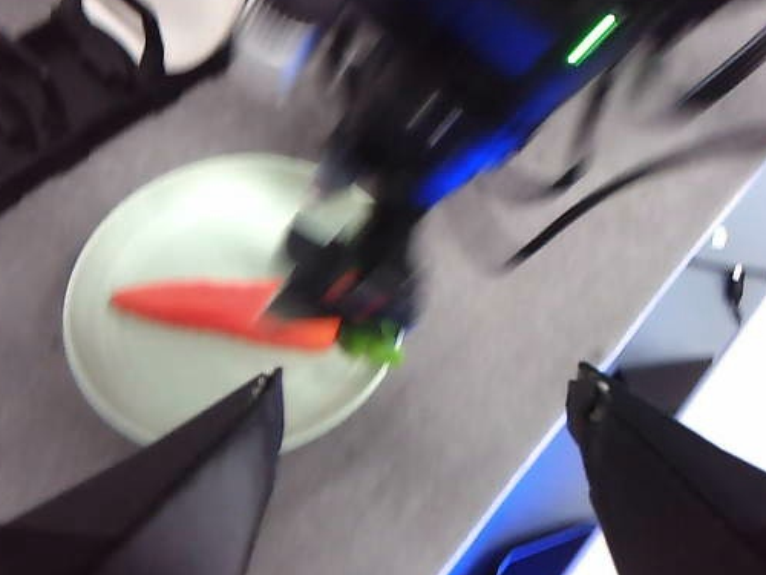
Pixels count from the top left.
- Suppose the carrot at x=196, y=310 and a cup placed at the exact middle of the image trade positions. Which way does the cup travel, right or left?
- left
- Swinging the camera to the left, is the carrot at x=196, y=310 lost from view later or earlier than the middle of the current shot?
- later
